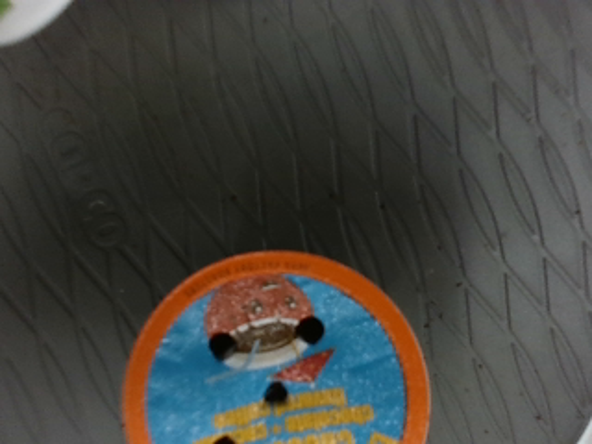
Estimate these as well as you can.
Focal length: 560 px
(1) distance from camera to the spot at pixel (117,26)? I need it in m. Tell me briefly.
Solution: The camera is separated from the spot at pixel (117,26) by 0.135 m.
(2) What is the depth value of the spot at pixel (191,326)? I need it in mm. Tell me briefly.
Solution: The spot at pixel (191,326) sits 94 mm from the camera.
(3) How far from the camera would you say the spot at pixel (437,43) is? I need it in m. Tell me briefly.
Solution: The distance from the camera to the spot at pixel (437,43) is 0.136 m.
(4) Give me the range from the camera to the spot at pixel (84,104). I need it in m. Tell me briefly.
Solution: The spot at pixel (84,104) has a depth from the camera of 0.136 m.
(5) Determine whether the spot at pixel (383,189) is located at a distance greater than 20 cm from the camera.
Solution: No.
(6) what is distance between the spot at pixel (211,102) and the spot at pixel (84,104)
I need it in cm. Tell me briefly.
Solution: Straight-line distance, the spot at pixel (211,102) to the spot at pixel (84,104): 3.0 cm.
